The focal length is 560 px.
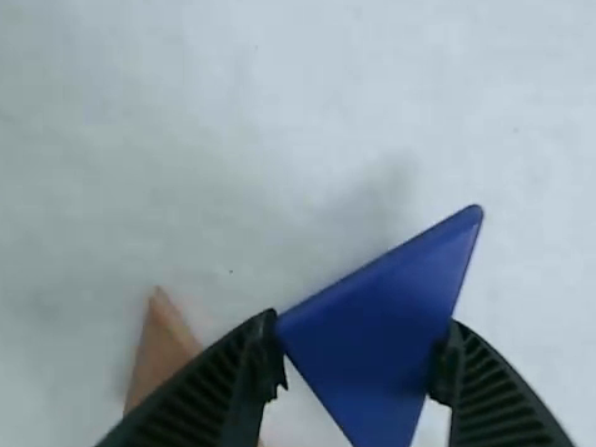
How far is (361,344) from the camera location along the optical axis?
0.379 ft

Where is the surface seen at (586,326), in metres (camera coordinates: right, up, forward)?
(0.067, -0.024, 0.126)

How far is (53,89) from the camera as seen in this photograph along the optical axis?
11.6 cm

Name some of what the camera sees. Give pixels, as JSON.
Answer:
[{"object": "dark blue triangle", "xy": [380, 322]}]

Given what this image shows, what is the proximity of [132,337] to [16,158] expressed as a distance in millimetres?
45

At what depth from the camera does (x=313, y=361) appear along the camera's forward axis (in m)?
0.115

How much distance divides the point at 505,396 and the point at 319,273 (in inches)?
1.83

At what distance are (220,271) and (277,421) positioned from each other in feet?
0.133

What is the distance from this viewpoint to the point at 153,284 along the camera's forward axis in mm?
127

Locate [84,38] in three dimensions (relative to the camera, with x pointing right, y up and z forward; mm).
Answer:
(-41, 35, 113)

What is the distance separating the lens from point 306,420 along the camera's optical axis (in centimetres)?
13.6

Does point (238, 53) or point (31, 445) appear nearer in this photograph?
point (238, 53)

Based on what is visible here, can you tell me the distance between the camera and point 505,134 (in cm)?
11.4

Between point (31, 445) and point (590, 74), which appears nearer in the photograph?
point (590, 74)

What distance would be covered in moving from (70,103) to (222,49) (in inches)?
1.26

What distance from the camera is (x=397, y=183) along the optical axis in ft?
0.387

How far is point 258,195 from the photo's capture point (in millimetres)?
120

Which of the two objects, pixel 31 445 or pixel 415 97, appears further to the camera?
pixel 31 445
